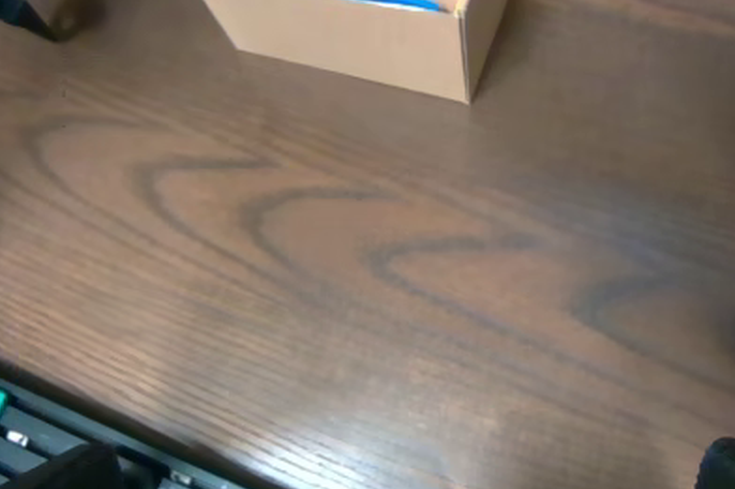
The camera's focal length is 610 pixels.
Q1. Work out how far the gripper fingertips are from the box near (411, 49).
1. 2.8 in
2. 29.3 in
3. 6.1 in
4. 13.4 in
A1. 4.

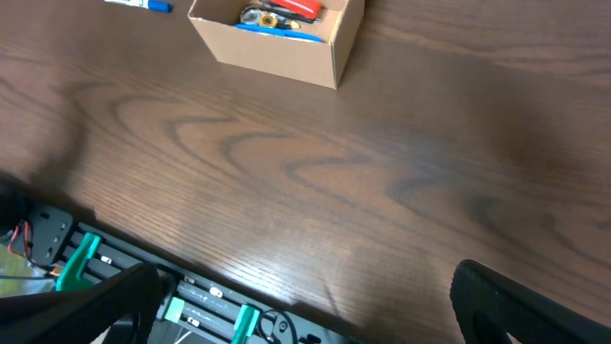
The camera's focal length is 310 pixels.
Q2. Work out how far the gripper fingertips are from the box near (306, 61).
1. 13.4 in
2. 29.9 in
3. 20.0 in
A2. 1.

